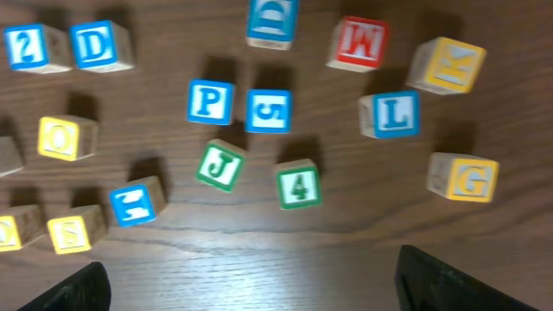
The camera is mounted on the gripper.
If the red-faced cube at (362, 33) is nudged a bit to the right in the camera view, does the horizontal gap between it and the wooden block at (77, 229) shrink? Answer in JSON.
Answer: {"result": "no"}
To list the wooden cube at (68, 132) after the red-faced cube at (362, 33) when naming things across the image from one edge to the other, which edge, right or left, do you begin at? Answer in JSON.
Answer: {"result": "right"}
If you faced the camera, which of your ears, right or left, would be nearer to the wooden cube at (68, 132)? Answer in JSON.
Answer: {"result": "right"}
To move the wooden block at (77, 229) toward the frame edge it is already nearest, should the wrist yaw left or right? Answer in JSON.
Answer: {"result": "right"}
